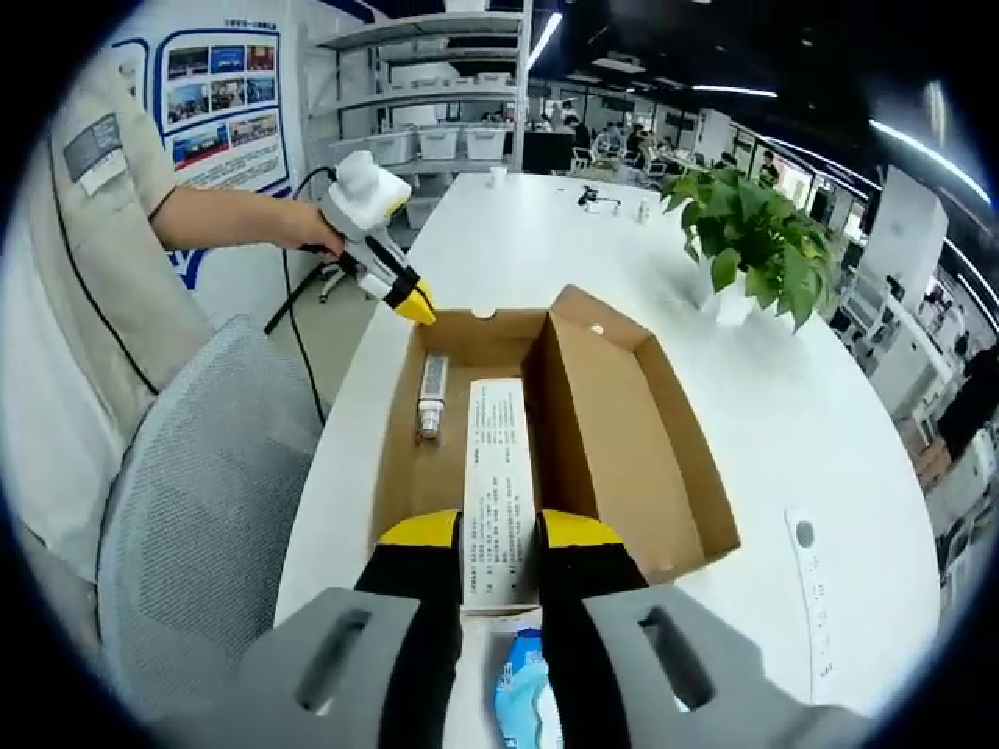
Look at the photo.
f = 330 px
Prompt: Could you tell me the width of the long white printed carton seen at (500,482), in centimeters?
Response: 2.6 cm

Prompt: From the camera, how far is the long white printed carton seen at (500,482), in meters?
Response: 0.122 m

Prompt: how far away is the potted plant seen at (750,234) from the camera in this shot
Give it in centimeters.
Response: 38.4 cm

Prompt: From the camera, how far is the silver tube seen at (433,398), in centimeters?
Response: 35.1 cm

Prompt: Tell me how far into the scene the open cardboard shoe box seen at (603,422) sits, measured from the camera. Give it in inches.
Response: 11.2 in

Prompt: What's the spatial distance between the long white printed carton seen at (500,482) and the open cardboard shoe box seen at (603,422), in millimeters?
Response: 187 mm

